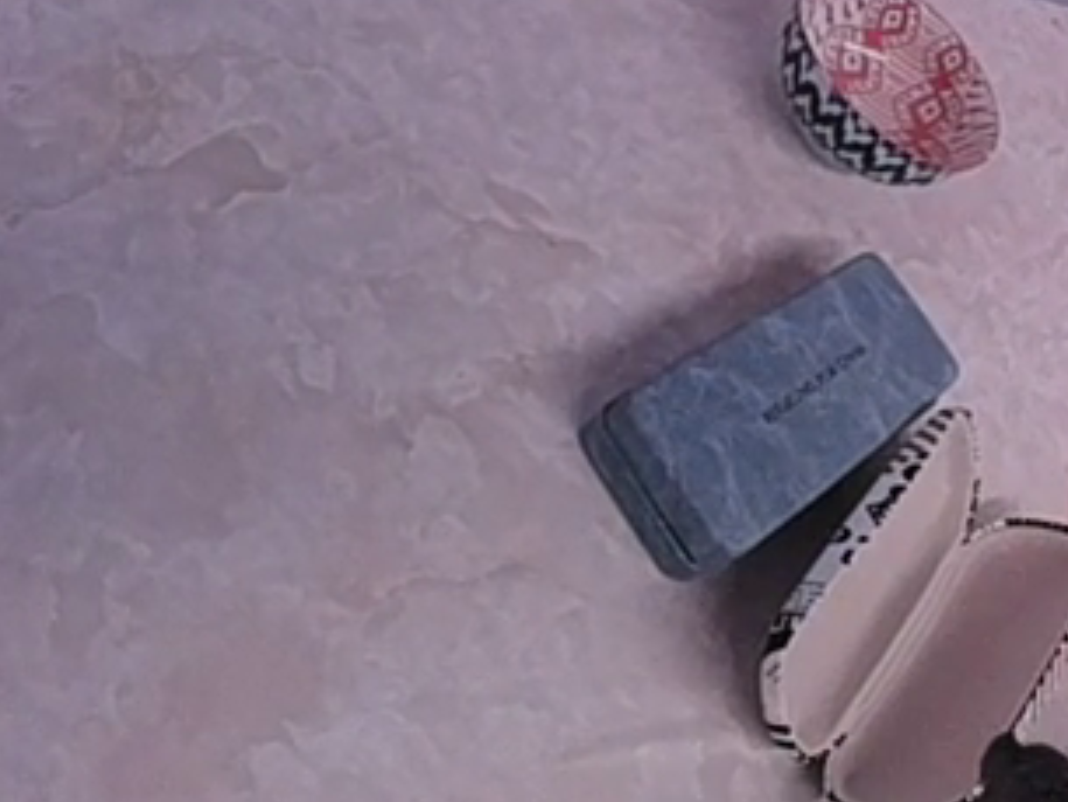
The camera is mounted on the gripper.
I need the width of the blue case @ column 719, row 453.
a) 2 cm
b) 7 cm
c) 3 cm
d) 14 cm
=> b
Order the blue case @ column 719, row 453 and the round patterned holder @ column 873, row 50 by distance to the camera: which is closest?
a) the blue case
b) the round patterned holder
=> a
